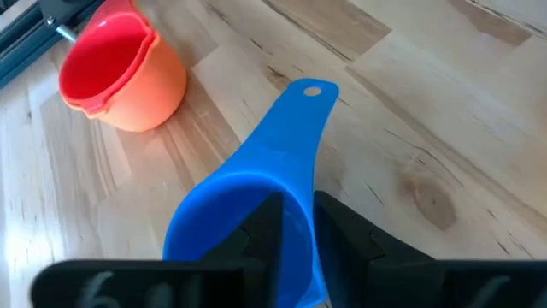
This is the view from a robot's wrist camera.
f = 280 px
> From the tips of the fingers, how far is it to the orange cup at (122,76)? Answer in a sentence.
I estimate 15.0 cm.
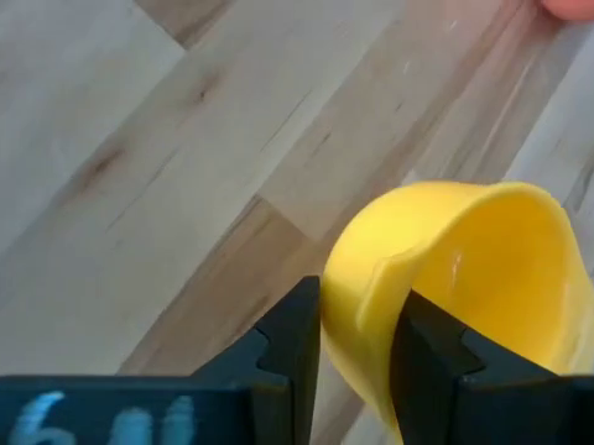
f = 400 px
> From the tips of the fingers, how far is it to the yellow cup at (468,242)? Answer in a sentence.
I estimate 3.9 cm.
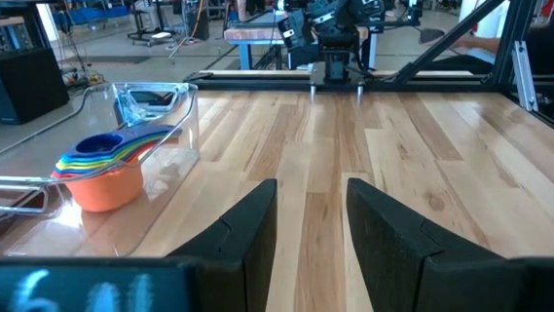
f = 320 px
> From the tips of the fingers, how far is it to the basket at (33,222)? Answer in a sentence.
I estimate 39.9 cm.
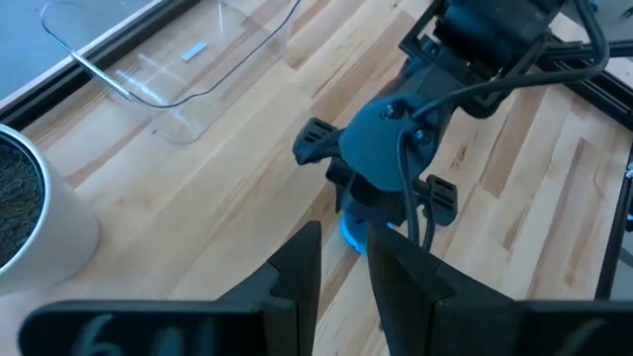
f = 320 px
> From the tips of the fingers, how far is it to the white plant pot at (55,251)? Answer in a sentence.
I estimate 26.7 cm.
